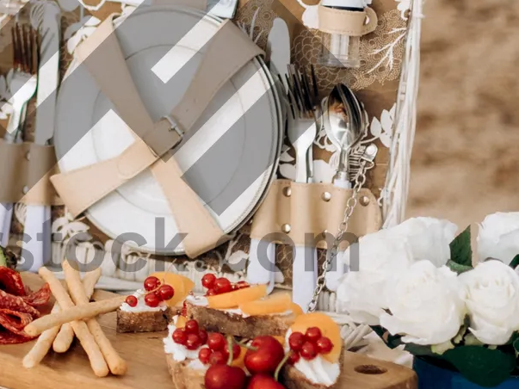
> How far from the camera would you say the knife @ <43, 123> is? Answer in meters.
~1.73 m
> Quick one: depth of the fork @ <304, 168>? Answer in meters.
~1.65 m
